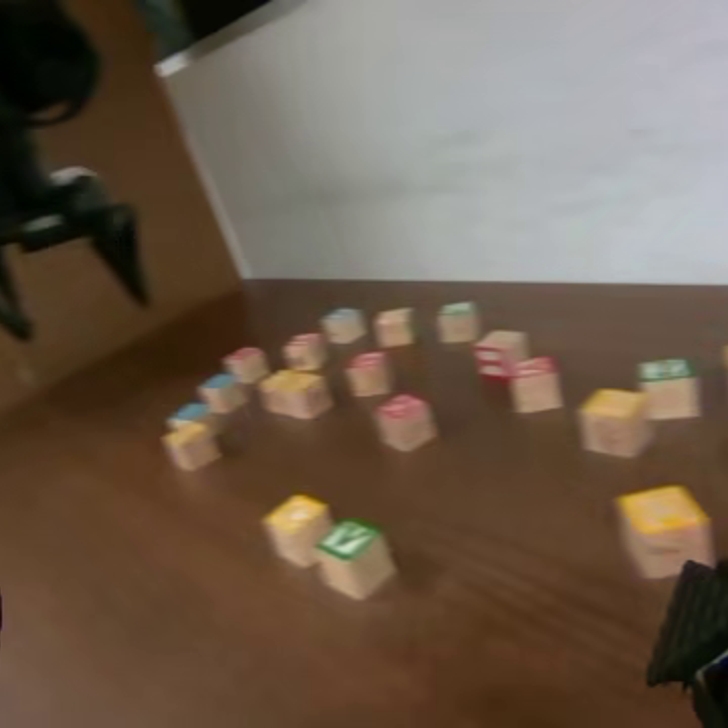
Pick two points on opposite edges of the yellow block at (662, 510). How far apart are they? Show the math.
True span ≈ 3.4 cm
Endpoints: (628, 518), (695, 503)
Span in pixels = √((695 − 628)² + (518 − 503)²) = 69 px
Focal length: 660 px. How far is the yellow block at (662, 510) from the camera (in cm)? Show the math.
Distance from the camera = focal length × true span / span in pixels = 660 × 3.4 / 69 = 32.5 cm
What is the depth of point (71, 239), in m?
0.47
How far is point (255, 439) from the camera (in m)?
0.61
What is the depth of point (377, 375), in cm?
61.4
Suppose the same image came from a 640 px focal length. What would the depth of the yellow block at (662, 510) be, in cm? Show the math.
Distance from the camera = focal length × true span / span in pixels = 640 × 3.4 / 69 = 31.5 cm
